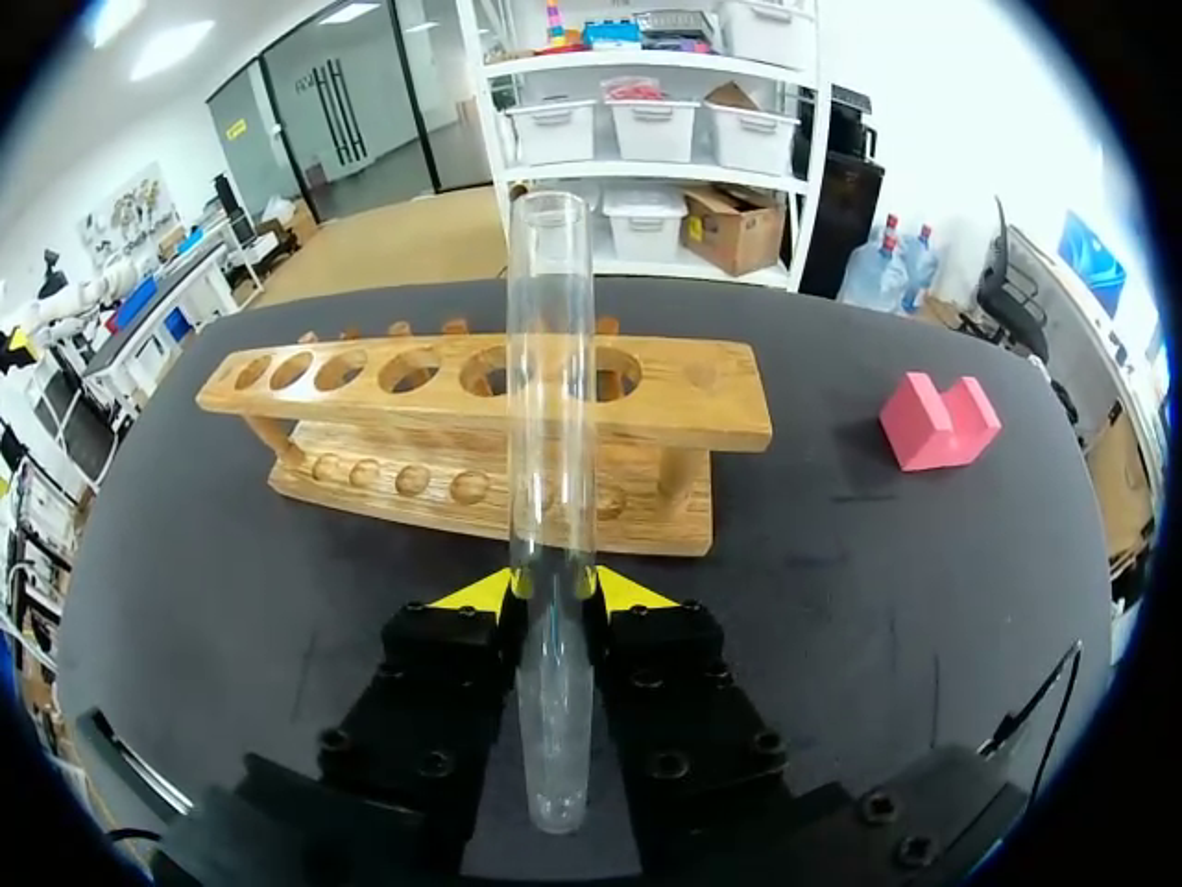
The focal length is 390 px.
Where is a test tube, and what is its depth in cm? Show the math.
Location: (551, 294)
Opposite edges: (510, 512), (593, 512)
Size in pixels = 593 − 510 = 83 px
Real size ≈ 2.0 cm
Distance from the camera = focal length × real size ÷ size in pixels = 390 × 2.0 ÷ 83 = 9.4 cm
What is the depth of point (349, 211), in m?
2.915
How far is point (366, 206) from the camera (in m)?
2.880
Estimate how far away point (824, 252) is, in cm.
125.7
